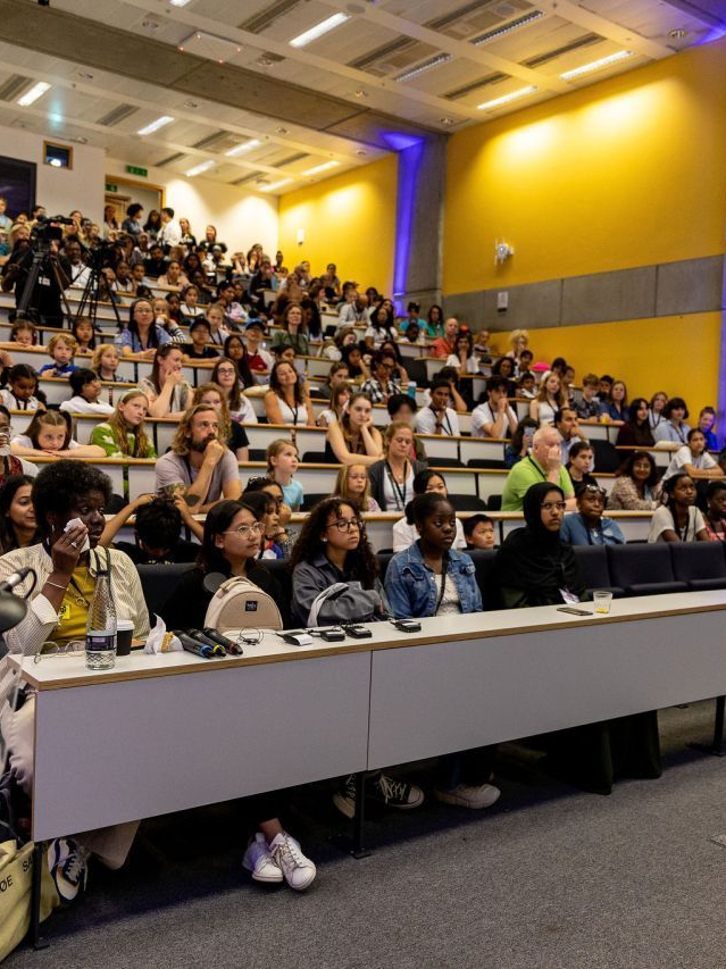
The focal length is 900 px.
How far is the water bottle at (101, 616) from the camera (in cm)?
243.0
